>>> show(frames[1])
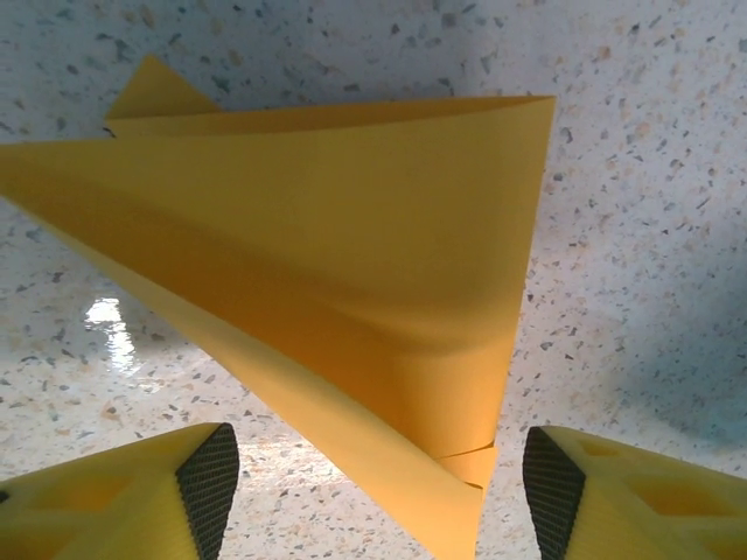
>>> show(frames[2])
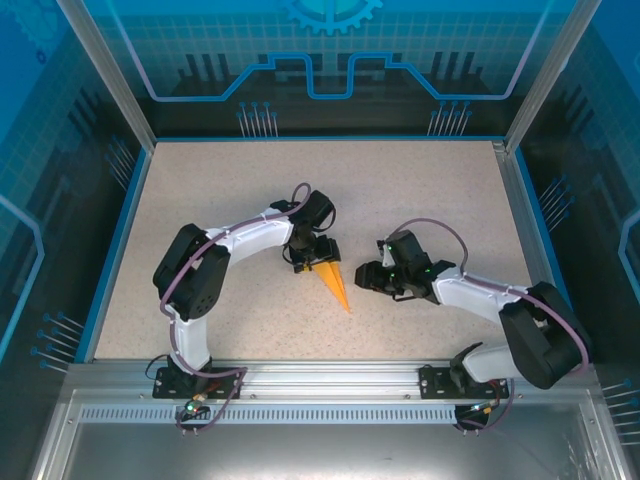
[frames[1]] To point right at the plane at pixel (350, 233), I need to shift 7 millimeters left and 36 millimeters up.
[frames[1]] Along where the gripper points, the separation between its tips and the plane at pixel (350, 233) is 27 millimeters.
